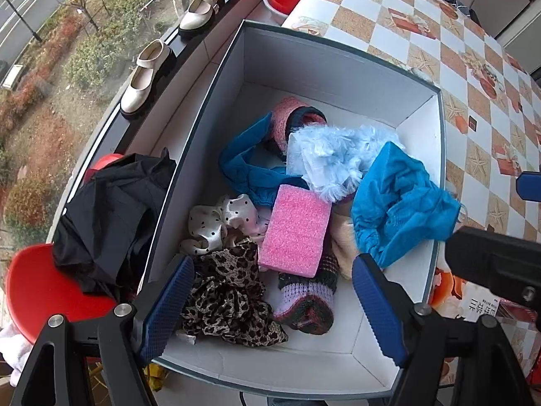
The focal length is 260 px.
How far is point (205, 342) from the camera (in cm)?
19.1
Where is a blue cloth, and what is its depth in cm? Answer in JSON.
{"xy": [399, 208], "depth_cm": 16.5}
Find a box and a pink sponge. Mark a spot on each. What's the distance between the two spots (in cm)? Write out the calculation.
Box: pixel (270, 63), depth: about 24.2 cm
Pink sponge: pixel (291, 248), depth: about 19.1 cm
Gap across the image: about 17.6 cm
Depth gap = 24.2 - 19.1 = 5.1 cm
Total distance = sqrt(gap across the image^2 + depth gap^2) = sqrt(17.6^2 + 5.1^2) = 18.3 cm
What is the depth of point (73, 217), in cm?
38.5
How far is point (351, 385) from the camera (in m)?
0.15
